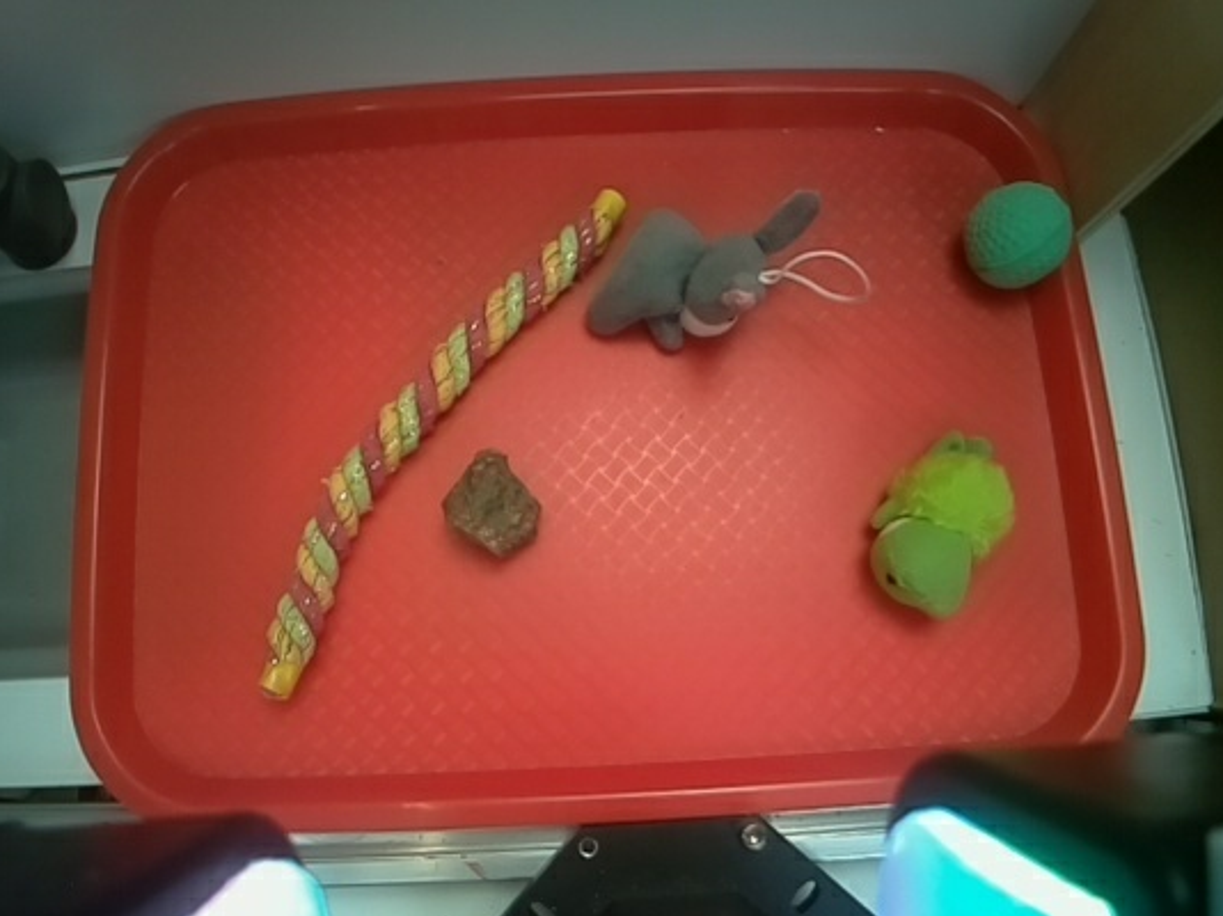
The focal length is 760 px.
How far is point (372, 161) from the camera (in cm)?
31.6
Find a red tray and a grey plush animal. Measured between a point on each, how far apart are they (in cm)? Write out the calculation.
Red tray: at (672, 662), depth ≈ 29.0 cm
Grey plush animal: at (690, 280), depth ≈ 27.9 cm
Difference across the image ≈ 14.3 cm
Depth difference = 29.0 - 27.9 = 1.1 cm
Total distance = √(difference across the image² + depth difference²) = √(14.3² + 1.1²) = 14.3 cm
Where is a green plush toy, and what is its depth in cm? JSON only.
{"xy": [940, 530], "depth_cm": 27.3}
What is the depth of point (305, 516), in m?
0.296
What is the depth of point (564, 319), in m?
0.306
